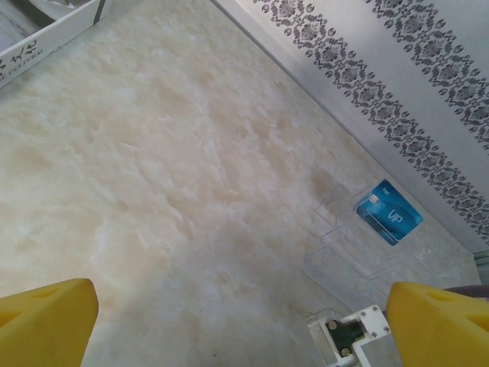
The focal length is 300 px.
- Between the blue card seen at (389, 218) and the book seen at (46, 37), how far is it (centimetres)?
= 42.7
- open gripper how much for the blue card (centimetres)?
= 5.5
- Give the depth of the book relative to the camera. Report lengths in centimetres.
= 26.3
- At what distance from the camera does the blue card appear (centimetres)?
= 39.3
